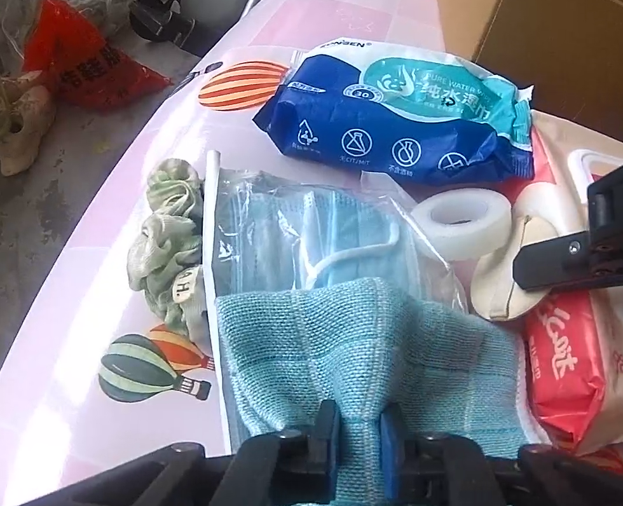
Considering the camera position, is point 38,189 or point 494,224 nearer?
point 494,224

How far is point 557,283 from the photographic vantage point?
17.2 centimetres

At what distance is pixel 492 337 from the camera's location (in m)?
0.184

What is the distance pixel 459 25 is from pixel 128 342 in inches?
12.24

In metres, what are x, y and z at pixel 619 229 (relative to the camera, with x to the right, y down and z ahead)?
(0.093, -0.009, 0.123)

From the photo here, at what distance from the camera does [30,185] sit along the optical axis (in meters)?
0.873

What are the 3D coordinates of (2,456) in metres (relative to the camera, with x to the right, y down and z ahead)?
(-0.145, 0.087, 0.169)

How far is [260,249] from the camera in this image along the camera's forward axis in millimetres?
187

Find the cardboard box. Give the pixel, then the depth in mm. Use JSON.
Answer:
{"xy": [576, 16], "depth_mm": 234}

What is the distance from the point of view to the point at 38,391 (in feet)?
0.622

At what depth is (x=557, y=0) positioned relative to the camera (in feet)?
0.754

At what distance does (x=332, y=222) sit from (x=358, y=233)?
0.039 feet

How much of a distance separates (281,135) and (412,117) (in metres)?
0.071

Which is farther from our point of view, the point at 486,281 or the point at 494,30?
the point at 494,30

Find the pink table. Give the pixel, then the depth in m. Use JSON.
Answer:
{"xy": [54, 315], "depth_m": 0.215}

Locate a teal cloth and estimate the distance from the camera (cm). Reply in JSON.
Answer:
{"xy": [353, 353], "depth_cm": 14.5}

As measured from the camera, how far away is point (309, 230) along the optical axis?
0.197m

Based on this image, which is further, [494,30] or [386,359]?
[494,30]

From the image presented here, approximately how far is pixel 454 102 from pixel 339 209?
10.4 centimetres

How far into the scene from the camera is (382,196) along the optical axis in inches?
9.51

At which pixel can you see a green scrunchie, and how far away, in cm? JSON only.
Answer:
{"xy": [168, 245], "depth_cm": 18.5}
